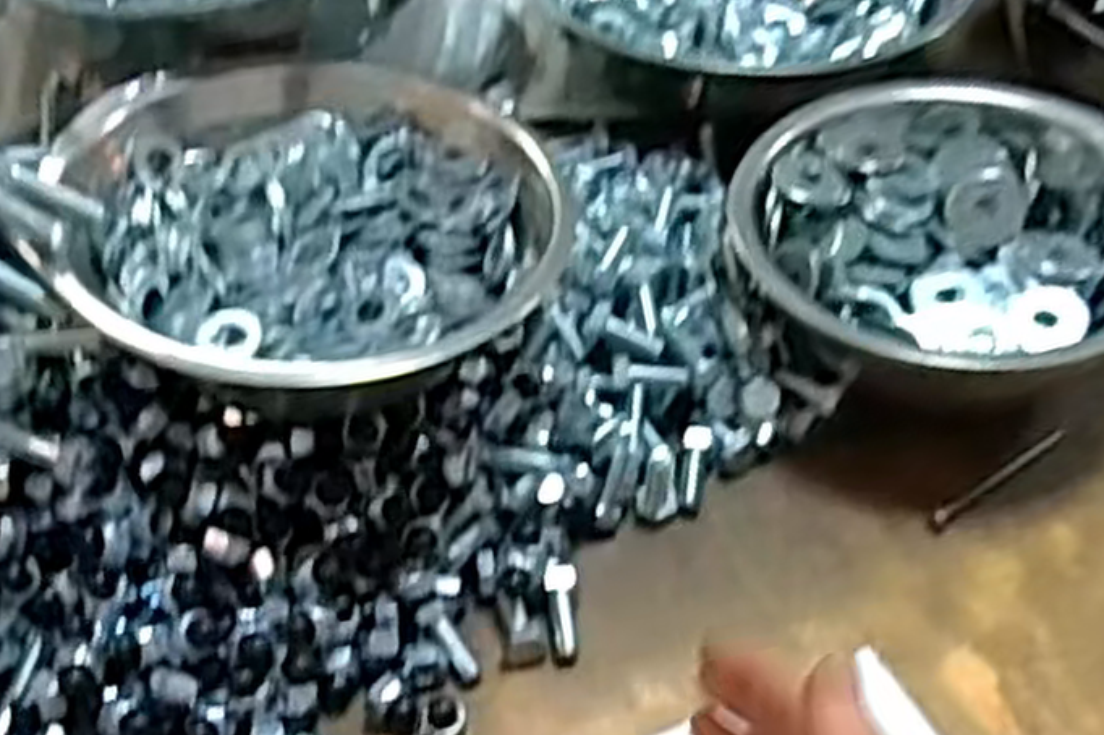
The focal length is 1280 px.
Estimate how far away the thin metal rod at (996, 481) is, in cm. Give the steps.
Endpoints: (929, 528), (1064, 430)
Actual size ≈ 6.7 cm
Size in the image = sqrt((1064 - 929)^2 + (528 - 430)^2) = 167 px
Distance from the camera = focal length * actual size / size in the image = 1280 * 6.7 / 167 = 51.4 cm
